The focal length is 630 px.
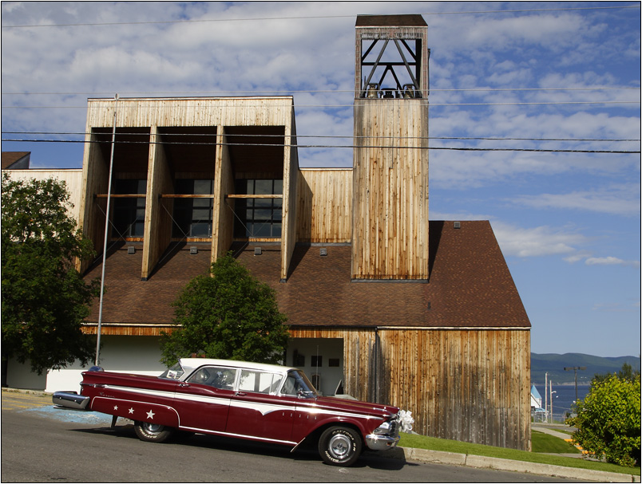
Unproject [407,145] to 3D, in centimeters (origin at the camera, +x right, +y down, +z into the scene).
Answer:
(369, -411, 2702)

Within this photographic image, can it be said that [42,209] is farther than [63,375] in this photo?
No

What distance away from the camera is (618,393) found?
15.5m

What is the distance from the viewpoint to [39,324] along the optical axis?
17328 millimetres

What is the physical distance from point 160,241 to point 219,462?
69.3 ft

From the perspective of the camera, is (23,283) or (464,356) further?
(464,356)

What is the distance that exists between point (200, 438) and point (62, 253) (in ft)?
30.8

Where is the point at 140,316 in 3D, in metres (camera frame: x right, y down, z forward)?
(-6.86, 2.85, 24.06)

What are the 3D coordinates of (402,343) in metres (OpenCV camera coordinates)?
(2.99, 3.70, 23.14)

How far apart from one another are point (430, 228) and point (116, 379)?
70.5 ft

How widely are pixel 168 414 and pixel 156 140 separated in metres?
19.3

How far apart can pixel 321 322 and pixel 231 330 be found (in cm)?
546

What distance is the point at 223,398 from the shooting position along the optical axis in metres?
11.0

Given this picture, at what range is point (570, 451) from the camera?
1137 inches

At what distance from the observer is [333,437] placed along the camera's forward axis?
34.9 feet

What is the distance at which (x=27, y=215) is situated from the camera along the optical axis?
18234mm

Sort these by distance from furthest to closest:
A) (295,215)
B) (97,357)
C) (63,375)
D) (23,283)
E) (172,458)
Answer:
(295,215)
(63,375)
(97,357)
(23,283)
(172,458)

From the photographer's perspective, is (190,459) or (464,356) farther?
(464,356)

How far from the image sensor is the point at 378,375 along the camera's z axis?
906 inches

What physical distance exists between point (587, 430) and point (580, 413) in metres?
0.48

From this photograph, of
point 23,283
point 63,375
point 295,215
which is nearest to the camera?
point 23,283

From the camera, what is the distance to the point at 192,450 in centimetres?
1056

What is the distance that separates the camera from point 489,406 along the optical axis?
883 inches
